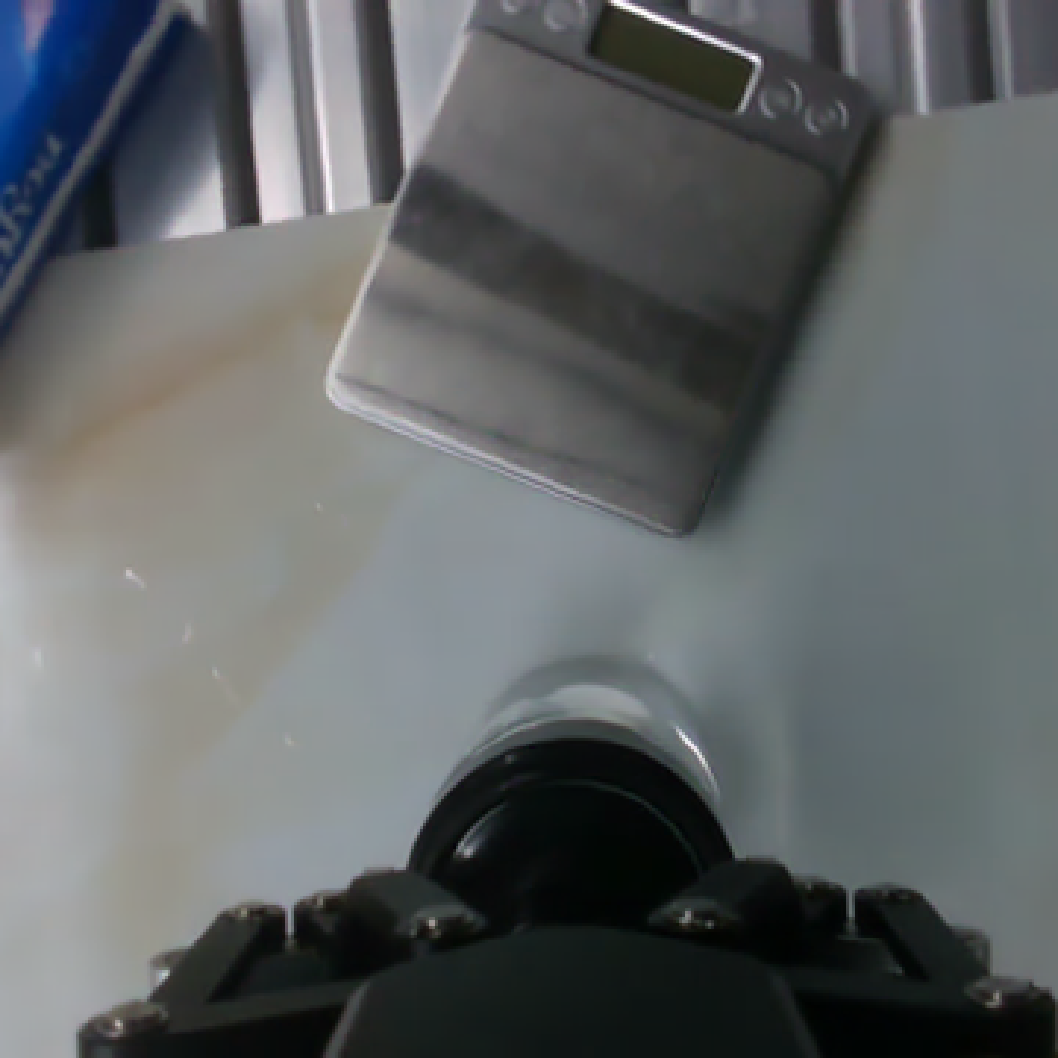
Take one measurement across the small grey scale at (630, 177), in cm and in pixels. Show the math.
True size ≈ 10.5 cm
Edge pixels: (414, 171), (796, 322)
Apparent size = √((796 − 414)² + (322 − 171)²) = 411 px
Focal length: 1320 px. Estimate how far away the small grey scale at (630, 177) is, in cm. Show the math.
Distance = focal length × true size ÷ apparent size = 1320 × 10.5 ÷ 411 = 33.7 cm
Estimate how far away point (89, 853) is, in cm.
36.3
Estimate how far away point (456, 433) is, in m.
0.34
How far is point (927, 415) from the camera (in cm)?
34.8
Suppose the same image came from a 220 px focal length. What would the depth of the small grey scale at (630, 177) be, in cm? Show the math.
Distance = focal length × true size ÷ apparent size = 220 × 10.5 ÷ 411 = 5.6 cm
